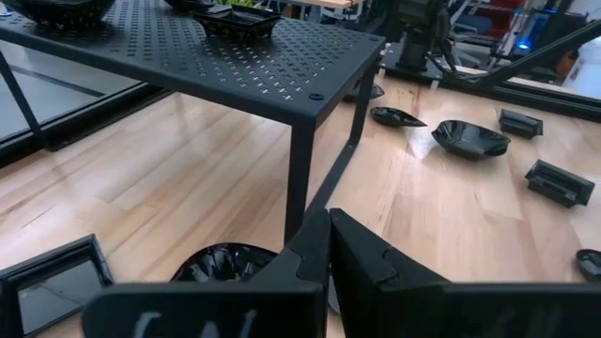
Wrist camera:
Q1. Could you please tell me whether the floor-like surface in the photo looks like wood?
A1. Yes, the surface has a light wood-plank look.

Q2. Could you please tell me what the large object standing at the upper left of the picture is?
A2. It is a black raised rack with a perforated top and legs.

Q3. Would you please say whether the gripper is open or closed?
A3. It looks closed.

Q4. The spot seen at <226, 263> — depth? (Unit: millimeters)
A4. 205 millimetres

